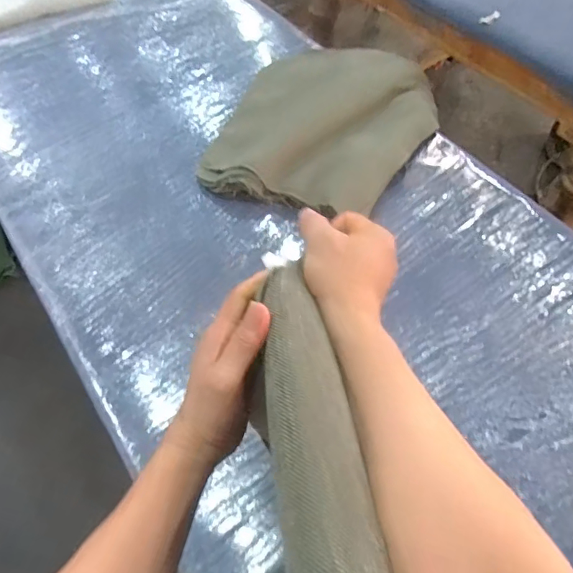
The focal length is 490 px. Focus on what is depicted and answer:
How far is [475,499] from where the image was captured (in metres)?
0.278

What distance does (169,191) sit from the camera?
1.040 meters

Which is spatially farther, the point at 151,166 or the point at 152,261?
the point at 151,166

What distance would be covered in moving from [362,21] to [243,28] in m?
1.295

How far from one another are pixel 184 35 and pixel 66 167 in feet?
1.777

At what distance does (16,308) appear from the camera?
1777mm

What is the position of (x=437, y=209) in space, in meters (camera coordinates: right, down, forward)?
(0.300, -0.154, 0.974)

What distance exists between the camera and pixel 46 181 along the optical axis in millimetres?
1079

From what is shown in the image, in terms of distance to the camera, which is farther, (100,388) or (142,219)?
(142,219)

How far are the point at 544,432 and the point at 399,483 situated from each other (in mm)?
533

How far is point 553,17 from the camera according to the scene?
1.072 metres

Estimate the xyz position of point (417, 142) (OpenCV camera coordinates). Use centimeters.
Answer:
(28.3, -31.3, 106.2)

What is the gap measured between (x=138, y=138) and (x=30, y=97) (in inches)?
13.47

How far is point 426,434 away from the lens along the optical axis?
0.315 m

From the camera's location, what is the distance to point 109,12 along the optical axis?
4.615ft

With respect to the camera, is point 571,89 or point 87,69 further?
point 87,69

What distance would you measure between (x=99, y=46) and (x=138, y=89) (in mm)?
224

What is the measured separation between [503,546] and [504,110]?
6.973 feet

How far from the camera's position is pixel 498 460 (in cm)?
71.4

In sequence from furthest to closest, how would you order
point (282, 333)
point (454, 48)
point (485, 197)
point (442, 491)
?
point (454, 48), point (485, 197), point (282, 333), point (442, 491)

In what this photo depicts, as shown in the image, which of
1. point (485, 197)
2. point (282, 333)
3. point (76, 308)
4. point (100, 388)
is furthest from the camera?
point (485, 197)

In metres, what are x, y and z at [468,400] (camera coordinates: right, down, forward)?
(0.283, 0.177, 0.762)

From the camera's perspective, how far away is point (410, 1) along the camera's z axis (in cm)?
122.5
